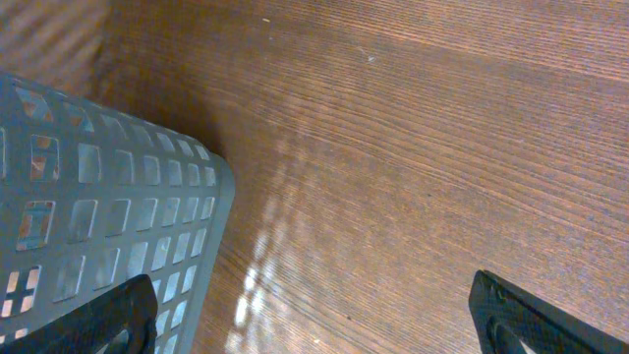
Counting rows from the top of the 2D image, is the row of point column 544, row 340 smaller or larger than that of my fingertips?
Larger.
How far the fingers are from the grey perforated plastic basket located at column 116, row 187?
0.162 meters.
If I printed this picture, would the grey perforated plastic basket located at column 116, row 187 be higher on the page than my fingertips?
Yes.
